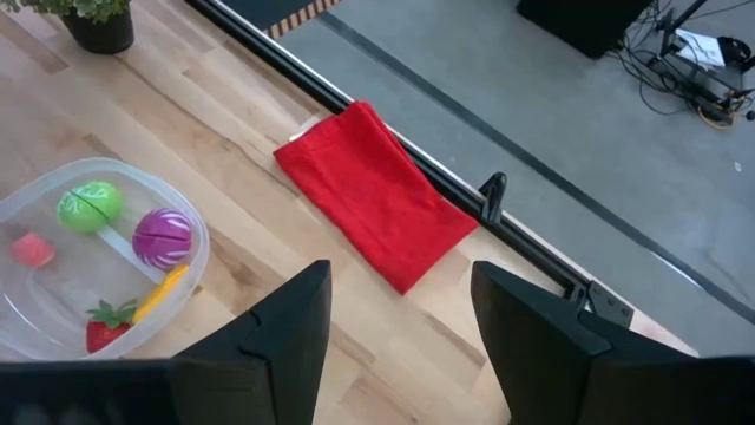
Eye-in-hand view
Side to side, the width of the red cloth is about 12 cm.
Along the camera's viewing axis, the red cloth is 46 cm out.
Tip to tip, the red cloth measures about 22 cm.
